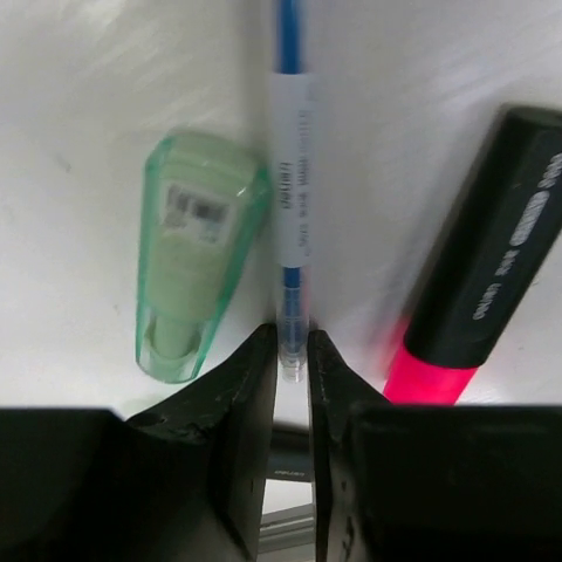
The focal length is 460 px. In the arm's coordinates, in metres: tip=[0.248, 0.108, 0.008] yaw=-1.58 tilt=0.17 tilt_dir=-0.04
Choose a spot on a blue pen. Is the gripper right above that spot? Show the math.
Blue pen: pixel (289, 82)
Spot straight below the gripper: (290, 336)
Offset right in the image ≈ 0.002 m
Offset up in the image ≈ 0.081 m
Image right, in the arm's axes = (cos(yaw), sin(yaw)) = (cos(-1.58), sin(-1.58)) = (-0.009, -1.000)
Image up, in the arm's axes = (-sin(yaw), cos(yaw)) = (1.000, -0.009)
Move = offset right × image right + offset up × image up = 0.002 × (-0.009, -1.000) + 0.081 × (1.000, -0.009) = (0.081, -0.003) m
Goal = tip + move = (0.248, 0.108) + (0.081, -0.003) = (0.329, 0.105) m
Length of the move = √(0.081² + (-0.003)²) = 0.081 m
Lined up (within 0.02 m)? 0.081 ≥ 0.02, so no
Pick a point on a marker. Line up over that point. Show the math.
Marker: pixel (545, 152)
Spot straight below the gripper: (290, 336)
Offset right in the image ≈ 0.055 m
Offset up in the image ≈ 0.069 m
Image right, in the arm's axes = (cos(yaw), sin(yaw)) = (cos(-1.58), sin(-1.58)) = (-0.009, -1.000)
Image up, in the arm's axes = (-sin(yaw), cos(yaw)) = (1.000, -0.009)
Move = offset right × image right + offset up × image up = 0.055 × (-0.009, -1.000) + 0.069 × (1.000, -0.009) = (0.069, -0.056) m
Goal = tip + move = (0.248, 0.108) + (0.069, -0.056) = (0.317, 0.052) m
Length of the move = √(0.069² + (-0.056)²) = 0.089 m
Lined up before the move (within 0.02 m)? 0.089 ≥ 0.02, so no
